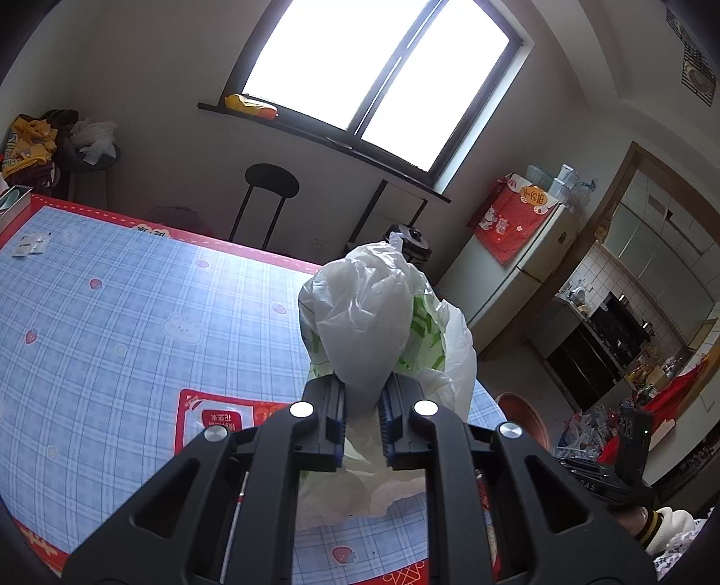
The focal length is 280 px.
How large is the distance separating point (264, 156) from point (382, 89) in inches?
28.11

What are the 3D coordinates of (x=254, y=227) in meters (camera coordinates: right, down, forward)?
(-0.550, -0.323, 1.349)

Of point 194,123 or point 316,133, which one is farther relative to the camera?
point 316,133

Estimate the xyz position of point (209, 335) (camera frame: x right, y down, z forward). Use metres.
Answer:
(-0.230, 0.070, 0.374)

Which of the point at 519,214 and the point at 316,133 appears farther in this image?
the point at 519,214

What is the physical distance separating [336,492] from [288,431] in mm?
90

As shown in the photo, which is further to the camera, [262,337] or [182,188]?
[182,188]

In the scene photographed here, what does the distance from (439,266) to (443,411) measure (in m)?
2.135

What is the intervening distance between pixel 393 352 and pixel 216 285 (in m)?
0.458

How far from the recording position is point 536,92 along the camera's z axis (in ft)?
4.172

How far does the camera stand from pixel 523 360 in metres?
2.639

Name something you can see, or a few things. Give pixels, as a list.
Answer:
- large dark-framed window (383, 77)

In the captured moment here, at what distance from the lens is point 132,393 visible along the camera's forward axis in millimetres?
238

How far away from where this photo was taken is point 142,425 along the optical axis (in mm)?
218

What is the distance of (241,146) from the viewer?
1038 mm

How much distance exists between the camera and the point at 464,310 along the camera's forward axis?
1800mm

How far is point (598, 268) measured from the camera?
8.867ft

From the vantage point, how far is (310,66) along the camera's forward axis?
100.0cm
